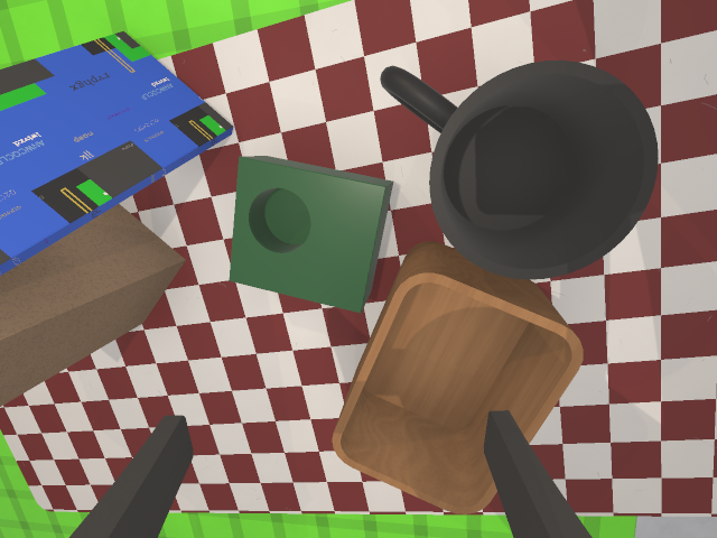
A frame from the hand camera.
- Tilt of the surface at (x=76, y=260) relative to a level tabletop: 90 degrees
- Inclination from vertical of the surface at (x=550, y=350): 0 degrees
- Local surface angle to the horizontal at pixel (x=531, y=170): 0 degrees
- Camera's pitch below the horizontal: 70 degrees
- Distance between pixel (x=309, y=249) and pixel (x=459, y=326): 0.105 m
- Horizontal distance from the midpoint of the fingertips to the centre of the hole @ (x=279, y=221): 0.070 m
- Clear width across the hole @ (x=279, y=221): 0.035 m
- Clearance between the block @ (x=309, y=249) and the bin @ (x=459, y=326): 0.011 m
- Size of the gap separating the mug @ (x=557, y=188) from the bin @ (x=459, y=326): 0.011 m
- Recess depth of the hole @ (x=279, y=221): 0.021 m
